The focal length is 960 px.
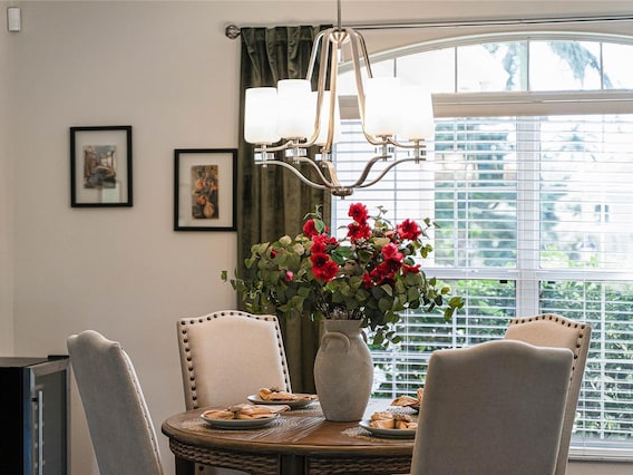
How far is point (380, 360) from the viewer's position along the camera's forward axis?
4767mm

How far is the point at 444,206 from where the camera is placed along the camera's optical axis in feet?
15.5

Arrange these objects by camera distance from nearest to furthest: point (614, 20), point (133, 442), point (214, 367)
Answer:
point (133, 442) → point (214, 367) → point (614, 20)

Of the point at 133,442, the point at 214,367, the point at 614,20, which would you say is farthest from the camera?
the point at 614,20

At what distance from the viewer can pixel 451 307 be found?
10.1ft

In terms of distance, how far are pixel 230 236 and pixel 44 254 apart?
1.00 m

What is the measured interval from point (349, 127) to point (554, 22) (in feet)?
3.64

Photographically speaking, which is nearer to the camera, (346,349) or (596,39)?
(346,349)

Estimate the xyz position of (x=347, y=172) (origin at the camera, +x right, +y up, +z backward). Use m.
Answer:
(0.16, 0.33, -4.85)

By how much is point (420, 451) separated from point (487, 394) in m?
0.23

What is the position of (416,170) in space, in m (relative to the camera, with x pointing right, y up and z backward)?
(0.50, 0.34, -4.78)

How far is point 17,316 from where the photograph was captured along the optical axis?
16.3ft

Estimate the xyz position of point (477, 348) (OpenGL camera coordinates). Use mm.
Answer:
(398, -274, -2369)

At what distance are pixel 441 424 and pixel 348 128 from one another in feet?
8.69

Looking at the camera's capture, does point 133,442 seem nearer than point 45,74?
Yes

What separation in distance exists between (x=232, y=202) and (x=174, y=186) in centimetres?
31

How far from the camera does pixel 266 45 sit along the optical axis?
4648 millimetres

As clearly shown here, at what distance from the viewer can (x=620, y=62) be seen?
15.2 ft

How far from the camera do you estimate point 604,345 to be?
4.55 m

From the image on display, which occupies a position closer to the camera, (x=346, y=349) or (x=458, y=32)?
(x=346, y=349)

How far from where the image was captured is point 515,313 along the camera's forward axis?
465cm

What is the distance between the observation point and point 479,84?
472cm

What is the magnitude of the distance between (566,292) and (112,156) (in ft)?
7.74
